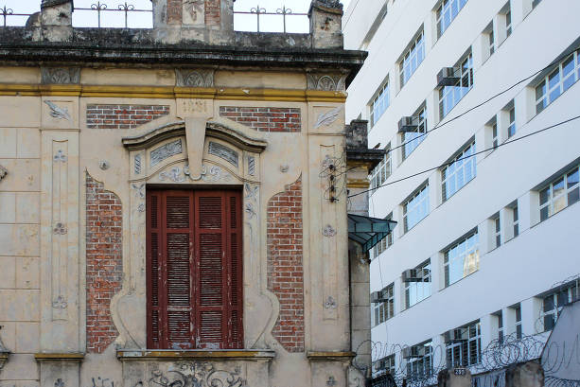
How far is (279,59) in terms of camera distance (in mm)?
14649

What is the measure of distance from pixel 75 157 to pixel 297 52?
11.4ft

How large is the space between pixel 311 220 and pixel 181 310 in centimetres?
222

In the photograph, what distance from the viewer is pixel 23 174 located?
14.0 meters

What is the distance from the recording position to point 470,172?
110 ft

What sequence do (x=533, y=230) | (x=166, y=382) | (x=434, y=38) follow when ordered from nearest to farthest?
(x=166, y=382), (x=533, y=230), (x=434, y=38)

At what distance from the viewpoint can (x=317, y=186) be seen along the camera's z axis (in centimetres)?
1454

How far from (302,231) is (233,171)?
1282 mm

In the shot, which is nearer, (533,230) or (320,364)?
(320,364)

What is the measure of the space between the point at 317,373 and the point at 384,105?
31.7 meters

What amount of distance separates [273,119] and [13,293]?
4.37m

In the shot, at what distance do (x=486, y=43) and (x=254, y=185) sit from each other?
2004 centimetres

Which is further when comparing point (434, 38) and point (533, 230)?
point (434, 38)

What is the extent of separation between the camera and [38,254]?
13.9 m

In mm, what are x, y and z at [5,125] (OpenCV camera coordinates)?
(-3960, -950, 14138)

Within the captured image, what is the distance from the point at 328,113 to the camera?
14.8 metres

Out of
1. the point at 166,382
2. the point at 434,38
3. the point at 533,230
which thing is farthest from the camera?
the point at 434,38

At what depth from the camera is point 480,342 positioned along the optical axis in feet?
106

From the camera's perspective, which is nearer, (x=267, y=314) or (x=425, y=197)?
(x=267, y=314)

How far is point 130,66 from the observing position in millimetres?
14483

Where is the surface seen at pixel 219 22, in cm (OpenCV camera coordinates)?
(-102, -248, 1496)

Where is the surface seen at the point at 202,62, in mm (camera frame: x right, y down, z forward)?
(-1249, -1847, 14564)

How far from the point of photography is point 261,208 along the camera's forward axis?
1435 centimetres
